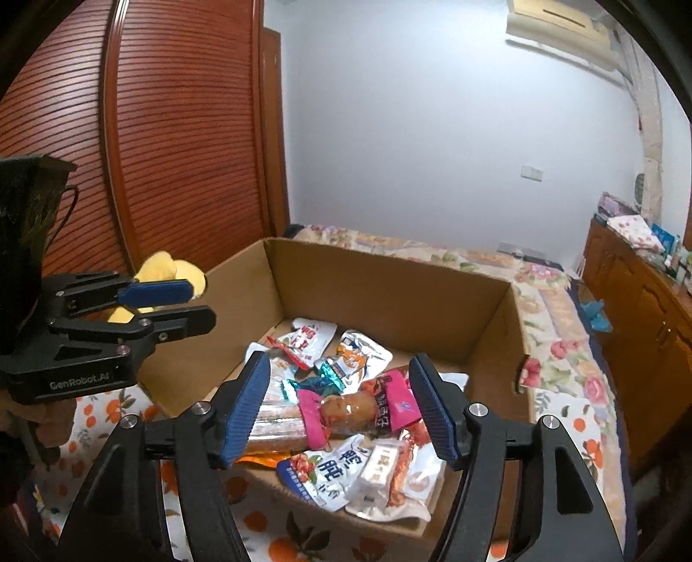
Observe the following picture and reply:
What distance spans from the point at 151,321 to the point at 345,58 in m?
2.176

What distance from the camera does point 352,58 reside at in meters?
1.427

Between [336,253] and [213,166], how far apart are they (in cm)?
85.1

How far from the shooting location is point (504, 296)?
0.232 m

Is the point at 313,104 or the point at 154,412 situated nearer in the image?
the point at 154,412

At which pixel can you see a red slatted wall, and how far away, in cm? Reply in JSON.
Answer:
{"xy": [151, 130], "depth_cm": 57.1}

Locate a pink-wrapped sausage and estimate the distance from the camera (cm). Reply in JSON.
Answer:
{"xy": [359, 407], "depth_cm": 22.4}

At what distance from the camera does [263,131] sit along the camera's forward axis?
3.378 feet

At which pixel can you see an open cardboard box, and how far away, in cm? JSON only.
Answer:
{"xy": [381, 285], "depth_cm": 29.5}

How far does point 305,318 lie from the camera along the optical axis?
368 millimetres

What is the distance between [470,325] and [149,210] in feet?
2.933

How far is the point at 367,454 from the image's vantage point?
20.3 cm

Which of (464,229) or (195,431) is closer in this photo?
(195,431)

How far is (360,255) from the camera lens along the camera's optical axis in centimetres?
28.9

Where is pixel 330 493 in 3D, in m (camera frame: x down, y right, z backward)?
(0.164, -0.007, -0.164)

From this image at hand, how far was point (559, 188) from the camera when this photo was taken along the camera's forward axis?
1.302 meters

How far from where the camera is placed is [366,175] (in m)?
1.903

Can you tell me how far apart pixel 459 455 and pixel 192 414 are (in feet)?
0.274

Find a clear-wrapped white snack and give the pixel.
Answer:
(381, 469)

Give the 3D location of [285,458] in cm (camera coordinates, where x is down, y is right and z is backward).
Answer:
(15.4, -4.9, -20.0)
